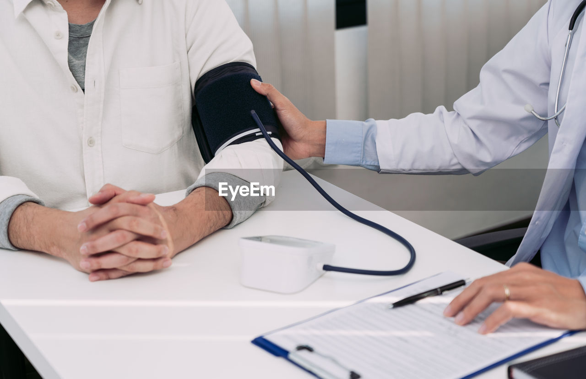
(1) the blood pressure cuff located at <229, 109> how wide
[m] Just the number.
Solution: 0.139
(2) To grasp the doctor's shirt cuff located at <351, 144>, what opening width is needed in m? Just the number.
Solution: 0.077
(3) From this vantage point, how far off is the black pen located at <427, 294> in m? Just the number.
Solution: 0.937
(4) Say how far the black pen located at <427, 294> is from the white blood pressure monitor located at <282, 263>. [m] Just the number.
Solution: 0.177
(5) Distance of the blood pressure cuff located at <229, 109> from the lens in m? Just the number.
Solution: 1.266
